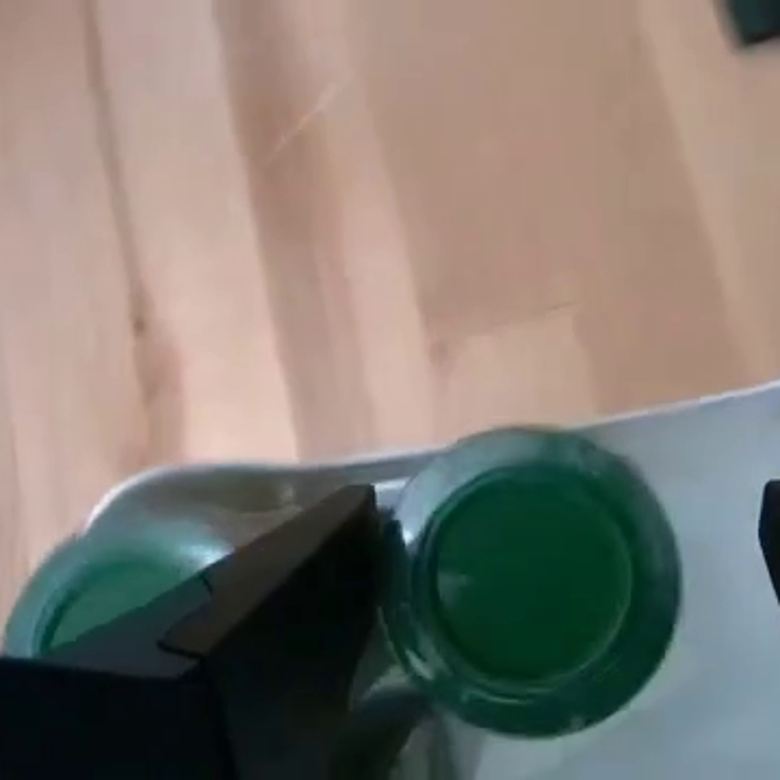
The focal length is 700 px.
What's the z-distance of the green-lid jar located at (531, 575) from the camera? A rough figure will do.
Estimated at 10 cm.
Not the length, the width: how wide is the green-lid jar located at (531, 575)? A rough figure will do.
Probably around 4 cm.
